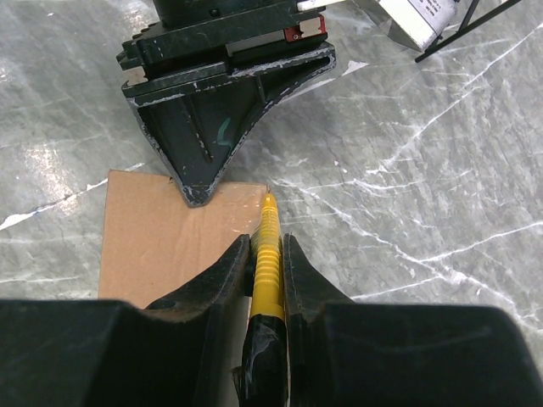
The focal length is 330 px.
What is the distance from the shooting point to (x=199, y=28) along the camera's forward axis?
0.139 metres

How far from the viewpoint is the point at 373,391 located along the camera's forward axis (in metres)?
0.029

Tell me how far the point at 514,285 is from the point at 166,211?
0.368 meters

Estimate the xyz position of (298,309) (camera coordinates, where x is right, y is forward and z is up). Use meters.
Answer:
(0.004, 0.071, -0.023)

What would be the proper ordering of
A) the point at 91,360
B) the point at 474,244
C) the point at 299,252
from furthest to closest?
the point at 474,244
the point at 299,252
the point at 91,360

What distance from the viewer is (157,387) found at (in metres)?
0.044

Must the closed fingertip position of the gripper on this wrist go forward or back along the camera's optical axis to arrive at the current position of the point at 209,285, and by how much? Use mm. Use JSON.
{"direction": "back", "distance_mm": 60}

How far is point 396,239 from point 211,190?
0.196m

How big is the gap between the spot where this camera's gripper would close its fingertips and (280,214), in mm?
139

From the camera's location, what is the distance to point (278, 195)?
288 millimetres

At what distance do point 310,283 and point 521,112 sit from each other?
0.385 m

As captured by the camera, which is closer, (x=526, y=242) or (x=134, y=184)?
(x=134, y=184)

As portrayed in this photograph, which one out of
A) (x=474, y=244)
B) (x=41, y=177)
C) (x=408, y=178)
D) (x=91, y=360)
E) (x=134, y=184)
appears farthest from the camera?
(x=474, y=244)

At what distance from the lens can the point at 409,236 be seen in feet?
1.056

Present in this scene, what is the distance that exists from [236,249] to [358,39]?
0.262m

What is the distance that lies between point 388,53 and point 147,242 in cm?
27.0

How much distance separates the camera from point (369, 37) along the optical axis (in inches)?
12.10

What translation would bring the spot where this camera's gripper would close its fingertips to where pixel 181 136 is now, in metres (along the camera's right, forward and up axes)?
(-0.046, 0.030, 0.053)

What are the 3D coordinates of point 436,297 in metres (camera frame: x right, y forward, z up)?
(0.158, 0.331, -0.096)

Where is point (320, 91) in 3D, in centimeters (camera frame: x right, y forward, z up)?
(3.8, 29.6, 9.8)

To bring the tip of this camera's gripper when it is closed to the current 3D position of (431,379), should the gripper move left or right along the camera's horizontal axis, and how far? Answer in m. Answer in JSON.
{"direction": "right", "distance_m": 0.019}

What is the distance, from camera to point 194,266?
211 millimetres

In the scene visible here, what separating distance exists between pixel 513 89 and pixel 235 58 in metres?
0.338

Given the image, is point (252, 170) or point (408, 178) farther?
point (408, 178)

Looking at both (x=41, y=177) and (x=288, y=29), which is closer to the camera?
(x=288, y=29)

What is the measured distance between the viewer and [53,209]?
0.244 m

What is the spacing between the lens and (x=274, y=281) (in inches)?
4.31
